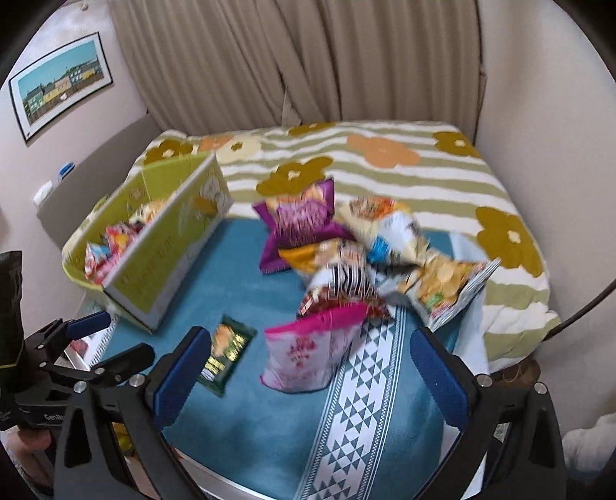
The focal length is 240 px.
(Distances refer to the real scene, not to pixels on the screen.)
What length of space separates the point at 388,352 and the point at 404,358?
0.063 ft

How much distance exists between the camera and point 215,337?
274mm

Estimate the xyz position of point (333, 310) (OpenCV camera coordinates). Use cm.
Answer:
(2.2, 4.4, 20.7)

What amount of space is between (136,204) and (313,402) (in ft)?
1.794

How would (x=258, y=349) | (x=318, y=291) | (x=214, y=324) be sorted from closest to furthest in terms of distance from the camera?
(x=318, y=291), (x=258, y=349), (x=214, y=324)

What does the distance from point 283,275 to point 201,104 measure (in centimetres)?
155.5

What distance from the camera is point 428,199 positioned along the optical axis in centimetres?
63.4

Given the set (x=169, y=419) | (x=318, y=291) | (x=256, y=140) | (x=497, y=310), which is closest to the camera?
(x=169, y=419)

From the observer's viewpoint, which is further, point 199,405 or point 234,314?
point 234,314

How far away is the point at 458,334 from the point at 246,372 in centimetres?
24.0

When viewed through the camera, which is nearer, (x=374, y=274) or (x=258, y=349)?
(x=258, y=349)

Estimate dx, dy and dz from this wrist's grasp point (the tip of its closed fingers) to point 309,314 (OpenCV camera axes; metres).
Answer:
(-0.001, 0.011, 0.081)

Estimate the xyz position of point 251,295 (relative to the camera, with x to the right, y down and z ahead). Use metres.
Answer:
(-0.078, 0.046, 0.314)

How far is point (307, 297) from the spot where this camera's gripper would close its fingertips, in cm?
9.0

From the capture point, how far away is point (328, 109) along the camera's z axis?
1202mm

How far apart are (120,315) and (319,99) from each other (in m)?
1.400

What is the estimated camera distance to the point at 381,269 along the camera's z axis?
0.301m

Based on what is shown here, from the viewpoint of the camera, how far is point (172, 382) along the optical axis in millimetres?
67

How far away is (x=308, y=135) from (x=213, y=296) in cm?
100.6

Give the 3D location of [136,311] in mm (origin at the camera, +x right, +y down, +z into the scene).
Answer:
(-234, 67, 253)

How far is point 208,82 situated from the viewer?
107.8cm

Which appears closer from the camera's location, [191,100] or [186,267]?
[186,267]

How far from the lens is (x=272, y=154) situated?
98.7 cm

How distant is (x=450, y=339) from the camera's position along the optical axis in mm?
216

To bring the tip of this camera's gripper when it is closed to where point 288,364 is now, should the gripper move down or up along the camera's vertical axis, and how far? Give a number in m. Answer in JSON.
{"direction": "down", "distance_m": 0.053}

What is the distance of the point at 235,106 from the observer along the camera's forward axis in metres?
1.246

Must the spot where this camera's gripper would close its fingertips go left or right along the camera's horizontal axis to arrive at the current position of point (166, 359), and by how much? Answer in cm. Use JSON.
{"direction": "left", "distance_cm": 5.8}
